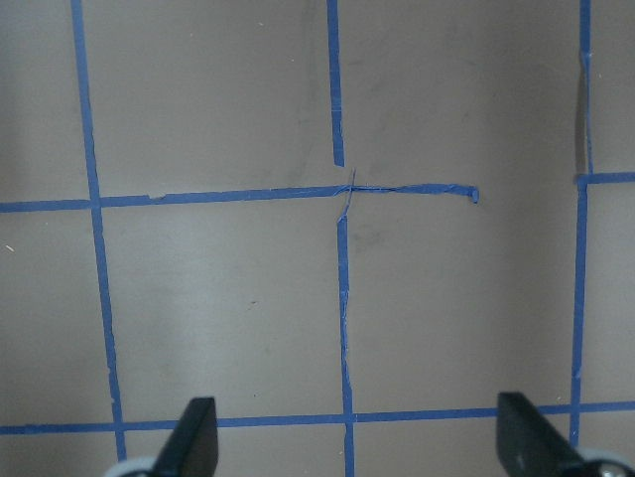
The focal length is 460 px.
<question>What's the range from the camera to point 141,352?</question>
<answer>It's 477 mm away.</answer>
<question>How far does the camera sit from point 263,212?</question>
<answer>Looks like 457 mm.</answer>
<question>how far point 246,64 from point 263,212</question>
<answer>roughly 142 mm</answer>
